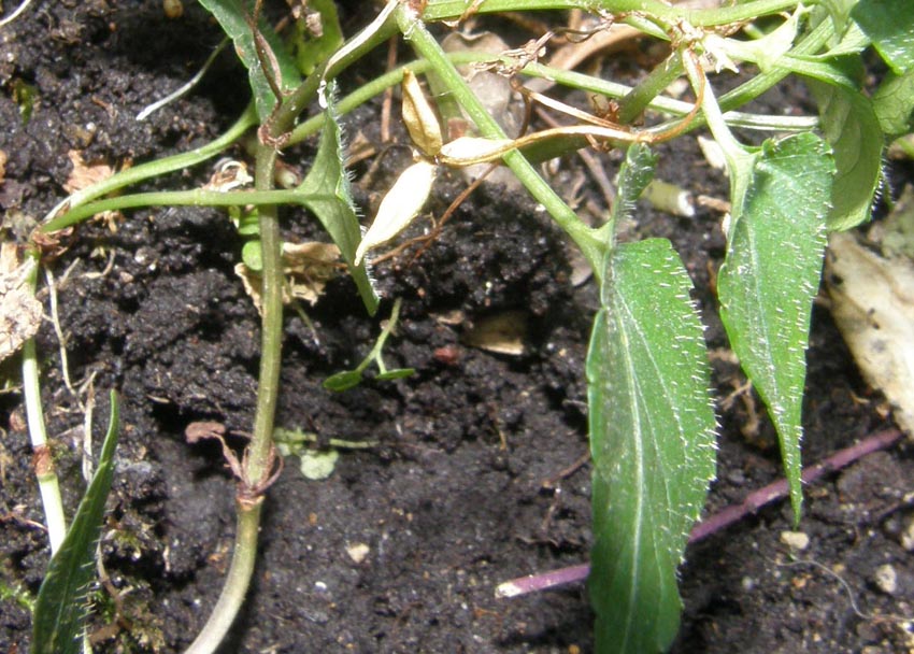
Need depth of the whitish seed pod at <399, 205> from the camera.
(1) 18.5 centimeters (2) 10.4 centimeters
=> 2
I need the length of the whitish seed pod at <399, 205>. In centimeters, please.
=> 1.0 centimeters
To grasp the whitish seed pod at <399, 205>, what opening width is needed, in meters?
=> 0.003 meters
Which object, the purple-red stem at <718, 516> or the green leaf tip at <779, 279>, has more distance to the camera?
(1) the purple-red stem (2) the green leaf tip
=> 1
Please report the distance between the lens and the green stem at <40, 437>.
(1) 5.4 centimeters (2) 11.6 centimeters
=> 2
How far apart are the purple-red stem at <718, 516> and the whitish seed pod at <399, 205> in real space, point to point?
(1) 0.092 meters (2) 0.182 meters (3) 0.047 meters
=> 3
